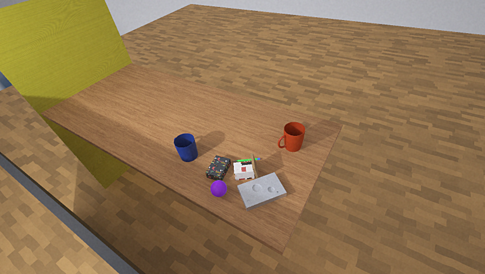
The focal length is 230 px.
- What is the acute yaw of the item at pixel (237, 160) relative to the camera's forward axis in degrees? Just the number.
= 89
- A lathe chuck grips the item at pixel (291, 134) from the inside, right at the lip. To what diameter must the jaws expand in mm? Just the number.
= 91
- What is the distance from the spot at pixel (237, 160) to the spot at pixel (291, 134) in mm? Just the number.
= 291
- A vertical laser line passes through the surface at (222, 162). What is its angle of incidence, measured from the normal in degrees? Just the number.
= 0
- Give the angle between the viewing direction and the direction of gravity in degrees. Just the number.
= 46
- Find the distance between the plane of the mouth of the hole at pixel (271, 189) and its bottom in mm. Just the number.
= 9
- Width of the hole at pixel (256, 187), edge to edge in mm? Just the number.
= 37
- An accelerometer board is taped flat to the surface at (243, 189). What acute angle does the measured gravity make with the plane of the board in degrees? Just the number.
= 90
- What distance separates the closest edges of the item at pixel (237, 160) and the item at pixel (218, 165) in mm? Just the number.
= 12
